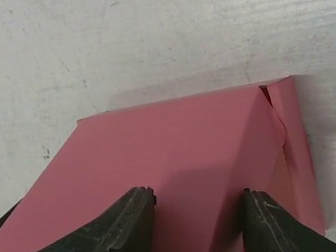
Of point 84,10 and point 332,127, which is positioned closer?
point 332,127

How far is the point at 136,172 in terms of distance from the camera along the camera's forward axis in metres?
0.169

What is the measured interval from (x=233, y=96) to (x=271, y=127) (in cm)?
2.1

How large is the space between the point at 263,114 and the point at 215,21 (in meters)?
0.057

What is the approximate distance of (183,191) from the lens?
0.145 m

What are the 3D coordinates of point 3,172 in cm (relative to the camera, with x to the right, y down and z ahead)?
(-14.5, 4.1, 36.5)

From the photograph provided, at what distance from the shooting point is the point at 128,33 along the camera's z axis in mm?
230

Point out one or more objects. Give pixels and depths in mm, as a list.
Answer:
- lid panel (182, 150): 162 mm

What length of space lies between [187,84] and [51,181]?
0.280 feet

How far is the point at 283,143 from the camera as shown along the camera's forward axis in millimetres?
171

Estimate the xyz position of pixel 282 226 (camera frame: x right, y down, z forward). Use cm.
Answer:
(2.8, 2.5, 9.6)

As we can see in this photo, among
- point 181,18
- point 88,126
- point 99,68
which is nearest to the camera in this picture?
point 181,18

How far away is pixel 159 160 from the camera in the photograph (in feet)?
0.543

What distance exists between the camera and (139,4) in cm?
21.9

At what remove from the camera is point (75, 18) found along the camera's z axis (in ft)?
0.826

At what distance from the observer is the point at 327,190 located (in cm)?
18.4

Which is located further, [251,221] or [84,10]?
[84,10]

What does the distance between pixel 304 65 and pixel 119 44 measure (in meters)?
0.111
